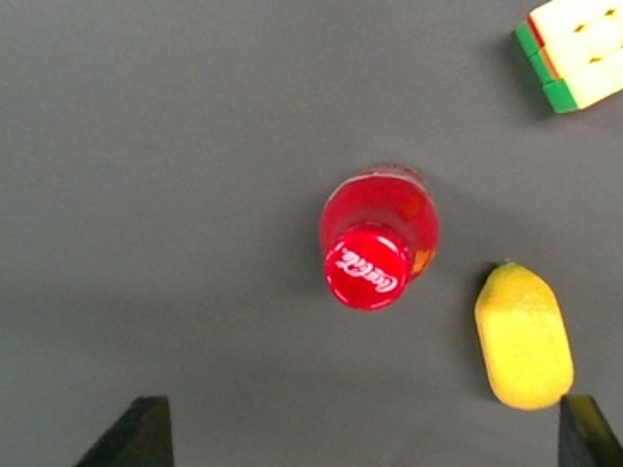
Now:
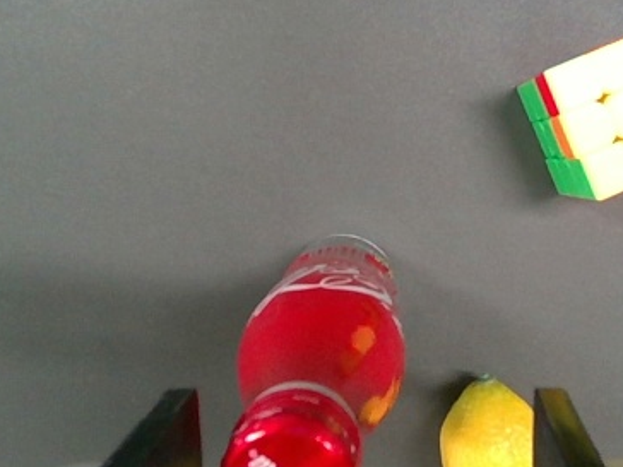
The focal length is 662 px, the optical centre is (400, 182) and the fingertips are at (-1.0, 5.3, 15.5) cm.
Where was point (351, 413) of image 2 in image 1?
[400, 238]
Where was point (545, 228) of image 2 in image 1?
[547, 141]
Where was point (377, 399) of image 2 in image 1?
[421, 252]
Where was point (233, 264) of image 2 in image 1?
[299, 190]
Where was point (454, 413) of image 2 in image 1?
[484, 290]
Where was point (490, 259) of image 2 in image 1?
[504, 170]
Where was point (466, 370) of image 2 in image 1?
[492, 261]
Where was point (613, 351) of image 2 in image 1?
[610, 237]
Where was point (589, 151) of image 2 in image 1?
[571, 71]
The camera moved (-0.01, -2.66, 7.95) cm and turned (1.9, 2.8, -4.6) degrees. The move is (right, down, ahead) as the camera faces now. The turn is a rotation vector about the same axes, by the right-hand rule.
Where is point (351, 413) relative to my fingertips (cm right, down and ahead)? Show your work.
Same point in image 1: (400, 238)
Lens distortion: small
Without the rotation = (400, 238) rotated by (-1.9, -2.8, 4.6) degrees = (362, 259)
Disparity in y = 259 - 413 = -154 px
Pixels from centre = 259 - 182 = 77 px
Depth = (focal length * move down - pixels from centre * move ahead) / disparity = (662 * (-2.66) - 77 * 7.95) / (-154) = (-1760.92 - 612.15) / (-154) = -2373.07 / (-154) = 15.4 cm
Right of the camera = (x - centre x) * depth / focal length = (351 - 400) * 15.4 / 662 = -1.1 cm
Down from the camera = (y - centre y) * depth / focal length = (413 - 182) * 15.4 / 662 = 5.4 cm
Offset = (right, down, depth) - fingertips = (-1.1, 5.4, 15.4) - (-1.0, 5.3, 15.5) = (-0.1, 0.1, -0.1) cm
Between the fingers? yes
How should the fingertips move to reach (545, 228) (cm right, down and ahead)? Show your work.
Same point in image 1: (547, 141)
Lens distortion: small
Without the rotation = (547, 141) rotated by (-1.9, -2.8, 4.6) degrees = (515, 174)
Disparity in y = 174 - 228 = -54 px
Pixels from centre = 174 - 182 = -8 px
Depth = (focal length * move down - pixels from centre * move ahead) / disparity = (662 * (-2.66) - (-8) * 7.95) / (-54) = (-1760.92 - (-63.6)) / (-54) = -1697.32 / (-54) = 31.4 cm
Right of the camera = (x - centre x) * depth / focal length = (545 - 400) * 31.4 / 662 = 6.9 cm
Down from the camera = (y - centre y) * depth / focal length = (228 - 182) * 31.4 / 662 = 2.2 cm
Offset = (right, down, depth) - fingertips = (6.9, 2.2, 31.4) - (-1.0, 5.3, 15.5) = (7.9, -3.1, 15.9) cm
Between the fingers? no
